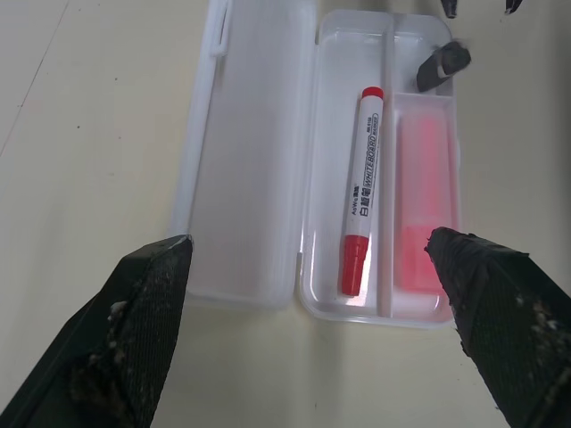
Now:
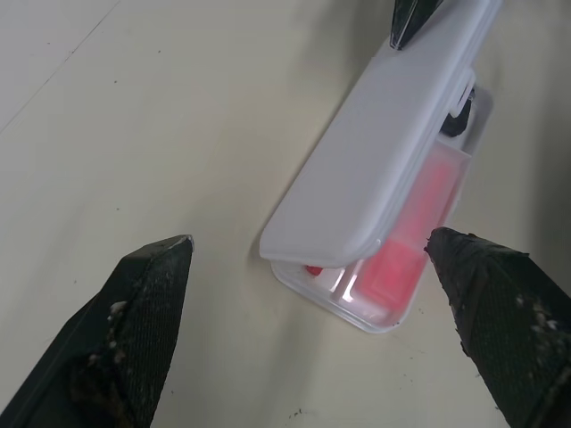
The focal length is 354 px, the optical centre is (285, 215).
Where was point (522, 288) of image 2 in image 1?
on the gripper
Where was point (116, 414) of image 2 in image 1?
on the gripper
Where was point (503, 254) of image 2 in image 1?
on the gripper
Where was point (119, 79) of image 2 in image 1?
[86, 119]
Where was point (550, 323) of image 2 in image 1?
on the gripper
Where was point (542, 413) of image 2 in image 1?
on the gripper
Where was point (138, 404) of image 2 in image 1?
on the gripper
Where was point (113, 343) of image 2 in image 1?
on the gripper
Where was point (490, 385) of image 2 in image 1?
on the gripper
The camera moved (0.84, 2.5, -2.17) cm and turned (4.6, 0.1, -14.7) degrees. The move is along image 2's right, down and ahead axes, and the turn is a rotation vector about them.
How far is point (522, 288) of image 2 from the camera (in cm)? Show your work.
Match in image 1: it moves with the camera, so can't triangulate
Depth by eye ≈ 6.6 cm
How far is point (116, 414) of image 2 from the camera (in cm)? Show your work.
Match in image 1: it moves with the camera, so can't triangulate
Depth by eye ≈ 6.0 cm
